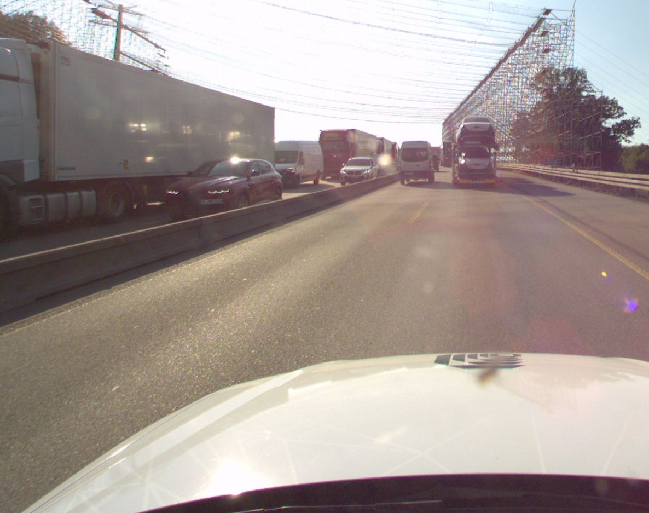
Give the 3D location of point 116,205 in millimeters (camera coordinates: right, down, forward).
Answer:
(-5027, -1404, 15459)

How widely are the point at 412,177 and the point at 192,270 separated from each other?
23.6 meters

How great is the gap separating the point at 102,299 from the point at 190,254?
276 cm

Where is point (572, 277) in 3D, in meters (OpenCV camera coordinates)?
(3.10, 0.34, 6.33)

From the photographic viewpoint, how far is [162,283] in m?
7.75

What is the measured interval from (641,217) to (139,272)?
412 inches

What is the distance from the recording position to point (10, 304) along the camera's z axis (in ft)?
22.4

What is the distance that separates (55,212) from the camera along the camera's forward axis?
43.5 feet

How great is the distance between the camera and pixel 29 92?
12167mm

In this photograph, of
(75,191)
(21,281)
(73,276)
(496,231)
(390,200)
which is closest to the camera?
(21,281)

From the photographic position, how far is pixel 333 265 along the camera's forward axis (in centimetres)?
802

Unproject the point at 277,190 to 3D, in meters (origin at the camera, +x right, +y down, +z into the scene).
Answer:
(-1.32, -2.02, 17.34)

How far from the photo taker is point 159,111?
53.9ft

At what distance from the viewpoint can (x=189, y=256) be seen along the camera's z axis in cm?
972

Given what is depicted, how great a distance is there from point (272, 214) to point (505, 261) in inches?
303

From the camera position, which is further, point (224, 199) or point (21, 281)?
point (224, 199)

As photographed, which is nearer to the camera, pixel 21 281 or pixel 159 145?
pixel 21 281

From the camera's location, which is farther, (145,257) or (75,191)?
(75,191)

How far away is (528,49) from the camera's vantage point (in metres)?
53.5

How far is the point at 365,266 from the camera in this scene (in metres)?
7.86

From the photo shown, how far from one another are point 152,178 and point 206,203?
3963mm

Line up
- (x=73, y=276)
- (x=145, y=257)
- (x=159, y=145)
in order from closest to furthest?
(x=73, y=276) < (x=145, y=257) < (x=159, y=145)

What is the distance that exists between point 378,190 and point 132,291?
67.7 ft
